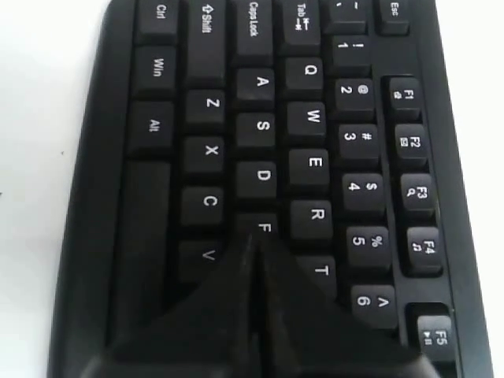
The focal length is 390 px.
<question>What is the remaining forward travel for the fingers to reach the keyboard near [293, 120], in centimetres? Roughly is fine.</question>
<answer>around 4 cm</answer>
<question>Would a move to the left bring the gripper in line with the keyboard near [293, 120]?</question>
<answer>no</answer>
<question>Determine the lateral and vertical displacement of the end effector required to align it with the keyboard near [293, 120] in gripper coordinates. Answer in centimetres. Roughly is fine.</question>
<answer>1 cm to the right, 4 cm up</answer>
